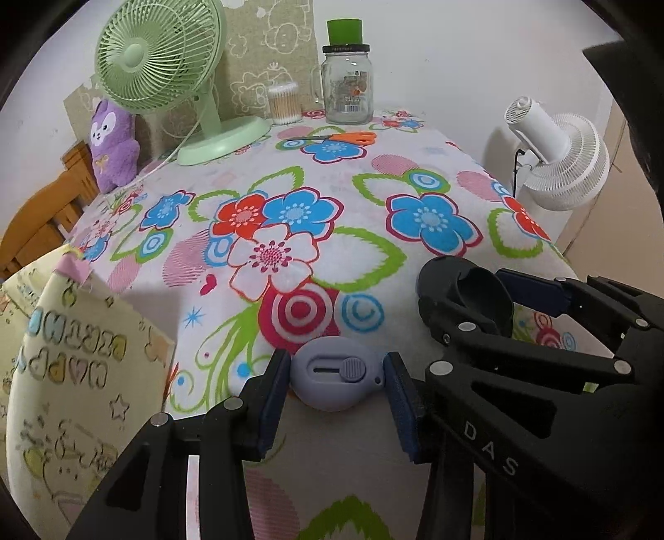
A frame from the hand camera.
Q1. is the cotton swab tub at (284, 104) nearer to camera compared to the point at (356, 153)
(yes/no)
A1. No.

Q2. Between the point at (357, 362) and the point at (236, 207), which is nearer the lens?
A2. The point at (357, 362).

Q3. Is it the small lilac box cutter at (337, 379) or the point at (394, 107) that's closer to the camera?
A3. The small lilac box cutter at (337, 379).

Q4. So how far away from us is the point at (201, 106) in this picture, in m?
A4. Around 0.295 metres.

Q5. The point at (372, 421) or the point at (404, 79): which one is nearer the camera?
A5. The point at (372, 421).

